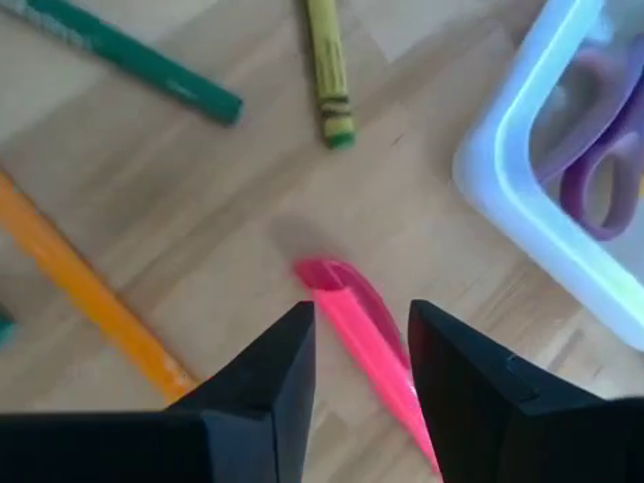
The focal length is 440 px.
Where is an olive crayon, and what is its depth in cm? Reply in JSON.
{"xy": [328, 74], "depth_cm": 12.9}
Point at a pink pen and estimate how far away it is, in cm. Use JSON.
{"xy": [353, 315], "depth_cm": 13.0}
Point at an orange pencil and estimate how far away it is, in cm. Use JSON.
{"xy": [32, 235], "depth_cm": 10.5}
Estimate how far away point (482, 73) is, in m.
0.157
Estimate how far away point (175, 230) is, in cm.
11.9
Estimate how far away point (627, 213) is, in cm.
16.7
